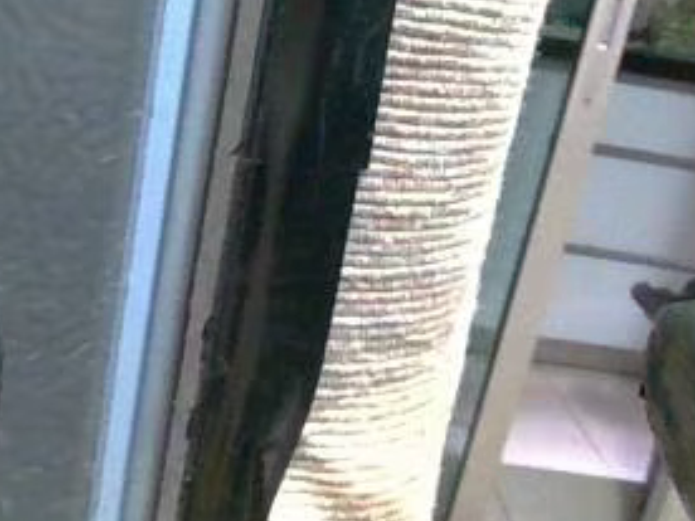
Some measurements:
distance from camera to point (56, 401): 0.122 m.
camera-to-point (114, 288) distance: 0.117 m.
sensor-to-point (84, 101) distance: 0.107 m.
point (16, 167) z distance from camera: 0.108 m.
